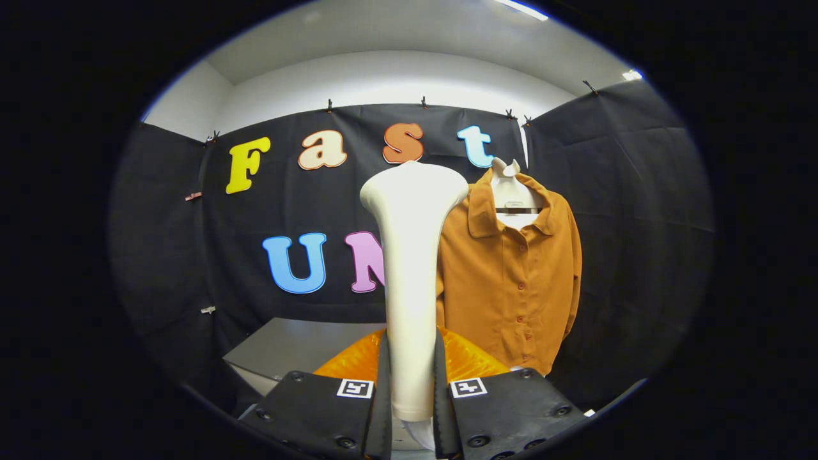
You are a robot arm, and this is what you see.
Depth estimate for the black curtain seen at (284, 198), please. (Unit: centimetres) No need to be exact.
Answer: 82 cm.
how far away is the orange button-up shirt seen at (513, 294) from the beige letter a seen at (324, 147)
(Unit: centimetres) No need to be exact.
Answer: Looks like 102 cm.
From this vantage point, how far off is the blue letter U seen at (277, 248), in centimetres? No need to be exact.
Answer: I'd say 82 cm.
